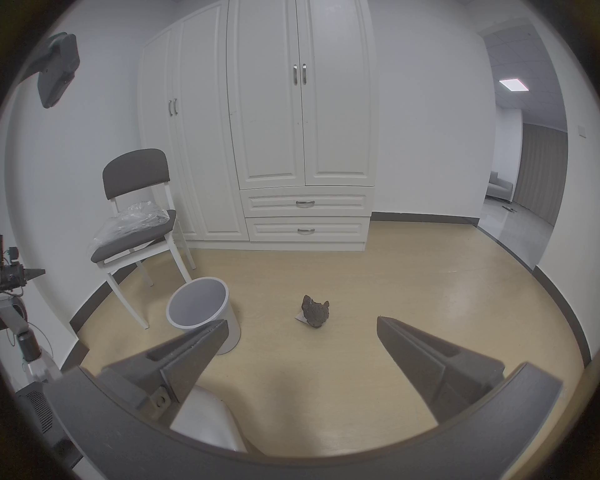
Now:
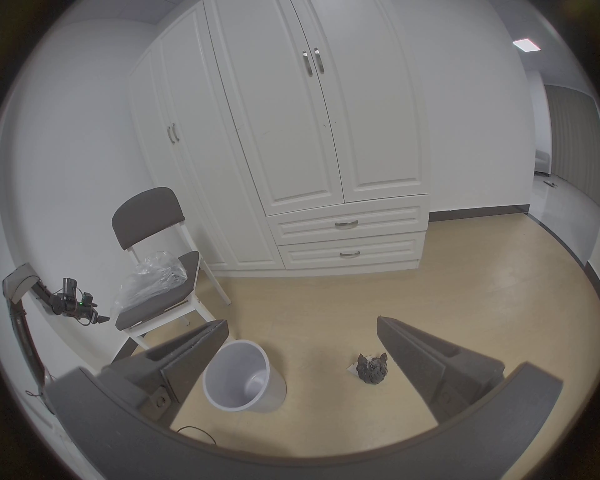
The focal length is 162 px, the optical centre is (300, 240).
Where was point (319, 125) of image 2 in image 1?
[294, 122]
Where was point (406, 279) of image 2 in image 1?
[352, 257]
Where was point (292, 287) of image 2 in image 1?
[254, 257]
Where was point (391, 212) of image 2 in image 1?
[342, 197]
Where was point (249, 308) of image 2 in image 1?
[212, 272]
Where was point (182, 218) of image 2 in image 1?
[167, 179]
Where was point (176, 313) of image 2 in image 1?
[152, 251]
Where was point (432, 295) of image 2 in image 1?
[374, 270]
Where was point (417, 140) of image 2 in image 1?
[367, 143]
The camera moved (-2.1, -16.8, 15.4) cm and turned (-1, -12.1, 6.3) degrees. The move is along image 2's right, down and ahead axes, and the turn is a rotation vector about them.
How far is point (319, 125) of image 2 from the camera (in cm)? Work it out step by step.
Same point in image 1: (294, 122)
Lens distortion: too large to triangulate
Depth by eye ~ 55.1 cm
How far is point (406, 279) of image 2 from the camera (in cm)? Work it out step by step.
Same point in image 1: (352, 257)
Lens distortion: too large to triangulate
Depth by eye ~ 77.4 cm
